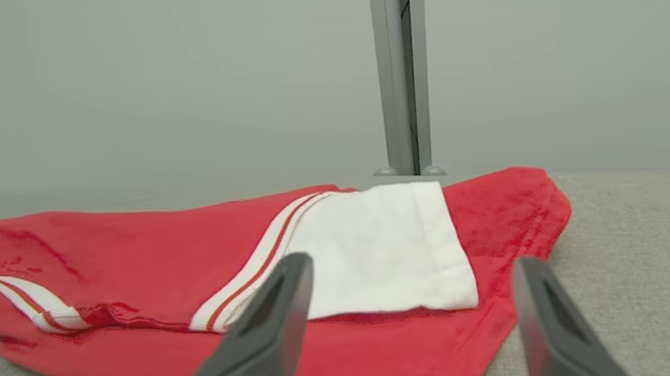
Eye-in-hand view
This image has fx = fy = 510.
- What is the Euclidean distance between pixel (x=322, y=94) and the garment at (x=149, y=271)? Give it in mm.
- About 475 mm
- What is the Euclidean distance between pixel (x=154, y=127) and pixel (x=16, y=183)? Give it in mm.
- About 308 mm
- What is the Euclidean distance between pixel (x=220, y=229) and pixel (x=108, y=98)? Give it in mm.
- About 592 mm
